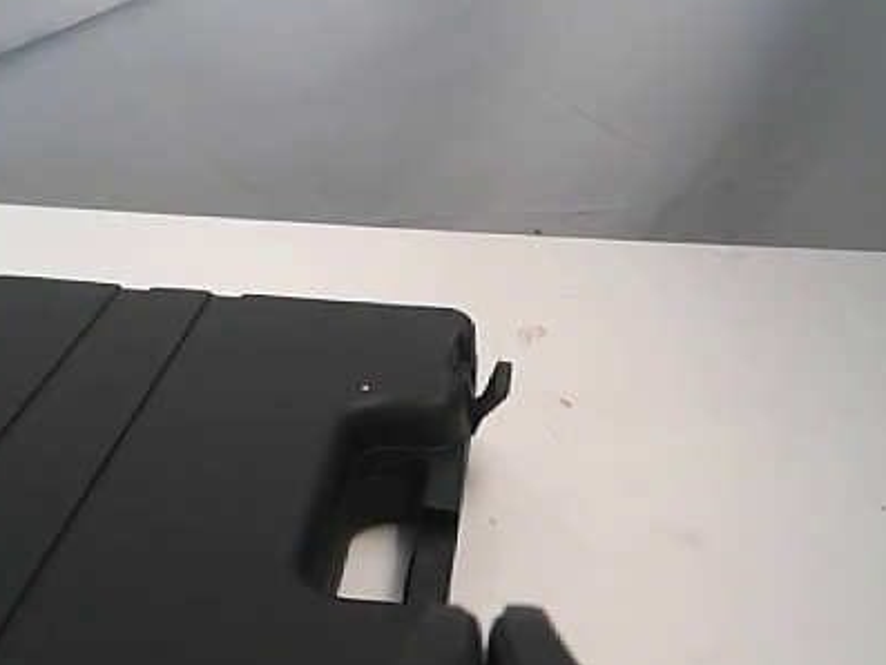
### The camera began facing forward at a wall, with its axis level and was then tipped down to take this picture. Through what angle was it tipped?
28 deg

